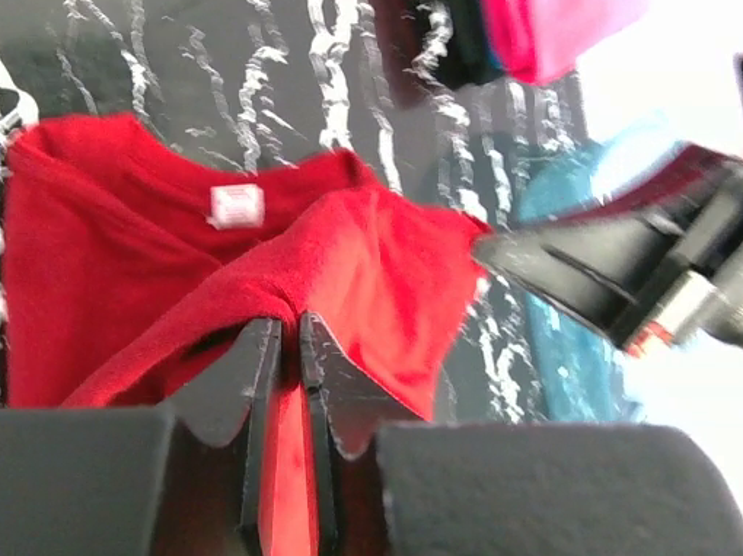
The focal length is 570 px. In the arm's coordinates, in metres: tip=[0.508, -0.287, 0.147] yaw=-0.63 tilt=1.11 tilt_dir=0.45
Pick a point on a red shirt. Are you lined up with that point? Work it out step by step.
Red shirt: at (123, 275)
Spot straight below the gripper: (101, 306)
Gap right in the picture ≈ 0.010 m
Gap up in the picture ≈ 0.012 m
Picture right, in the arm's axes = (cos(yaw), sin(yaw)) = (cos(-0.63), sin(-0.63)) = (0.808, -0.589)
Picture up, in the arm's axes = (-sin(yaw), cos(yaw)) = (0.589, 0.808)
Move = gap right × picture right + gap up × picture up = 0.010 × (0.808, -0.589) + 0.012 × (0.589, 0.808) = (0.015, 0.004) m
Goal = tip + move = (0.508, -0.287) + (0.015, 0.004) = (0.523, -0.283) m
Length of the move = √(0.015² + 0.004²) = 0.016 m
Lined up (within 0.02 m)? 0.016 < 0.02, so yes
